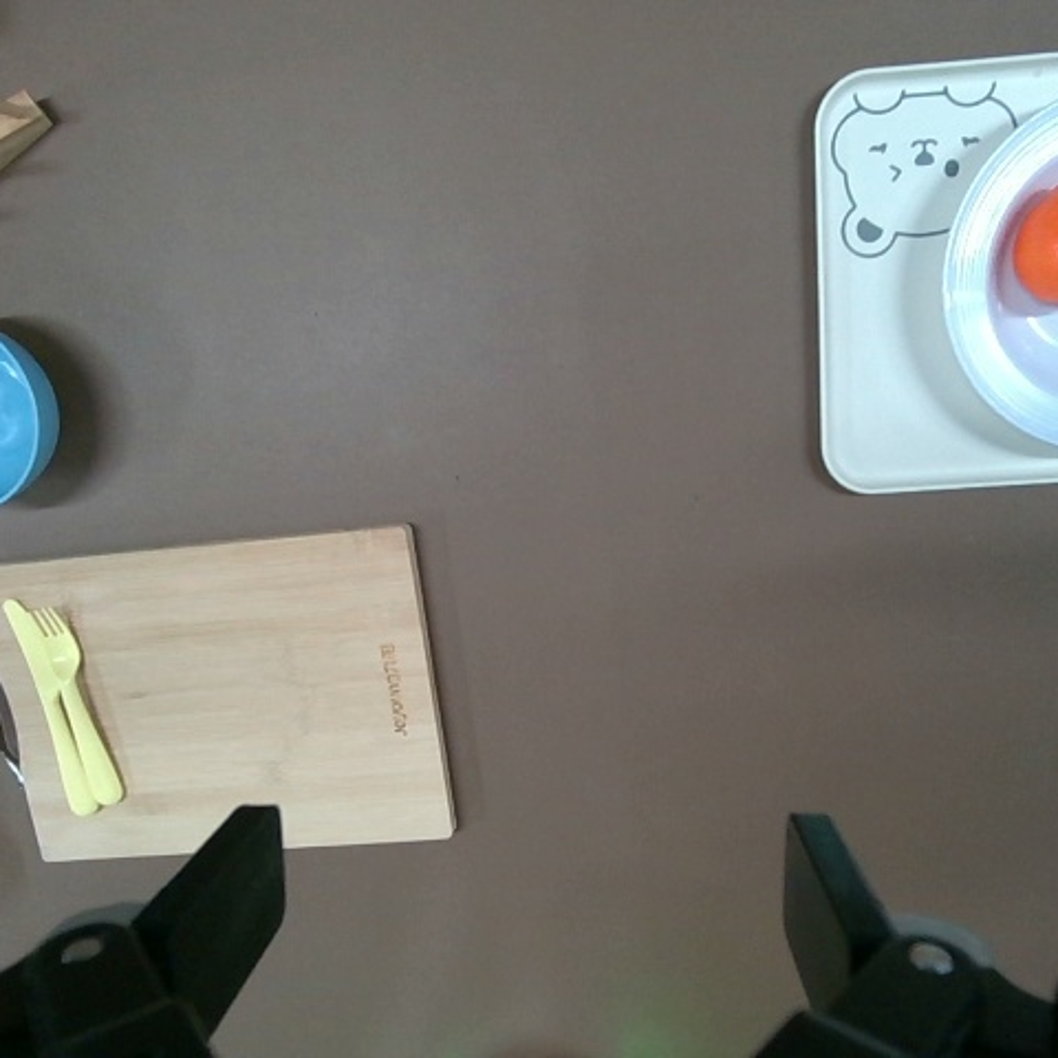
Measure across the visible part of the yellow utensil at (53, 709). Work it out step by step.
Physical span ≈ 16.9 cm
Opposite edges: (17, 602), (89, 815)
Span in the image = √((89 - 17)² + (815 - 602)²) = 225 px
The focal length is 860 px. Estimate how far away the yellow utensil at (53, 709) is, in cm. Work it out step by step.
Depth = focal length · physical span / span in the image = 860 · 16.9 / 225 = 64.6 cm
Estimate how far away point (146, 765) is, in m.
0.641
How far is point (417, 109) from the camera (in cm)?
55.3
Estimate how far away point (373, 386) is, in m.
0.590
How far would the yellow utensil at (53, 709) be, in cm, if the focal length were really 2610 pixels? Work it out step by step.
Depth = focal length · physical span / span in the image = 2610 · 16.9 / 225 = 196.0 cm
